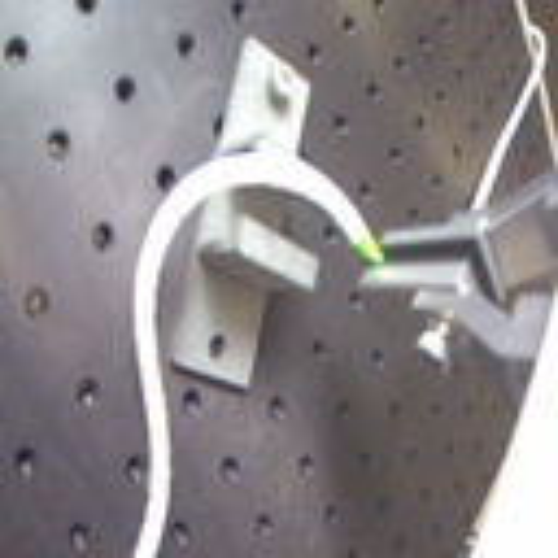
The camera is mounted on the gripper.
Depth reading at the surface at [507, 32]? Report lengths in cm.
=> Approximately 28.1 cm
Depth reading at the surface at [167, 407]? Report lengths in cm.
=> Approximately 14.3 cm
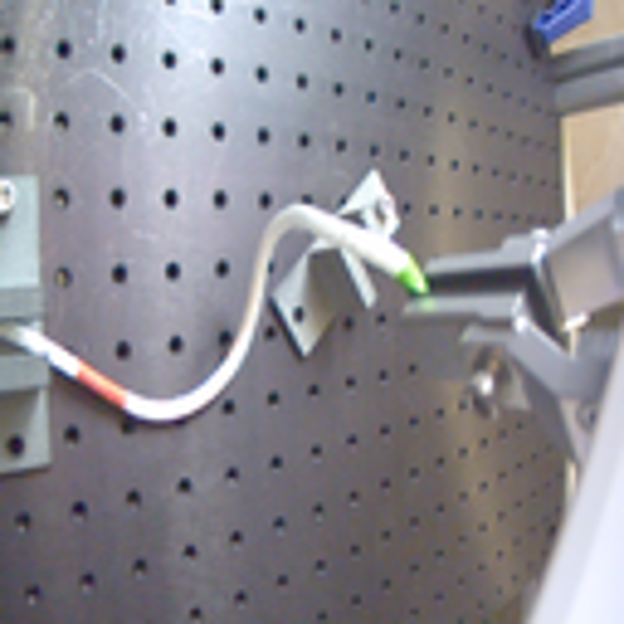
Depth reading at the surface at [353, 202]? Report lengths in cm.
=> Approximately 28.1 cm
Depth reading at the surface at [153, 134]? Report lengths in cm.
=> Approximately 21.6 cm
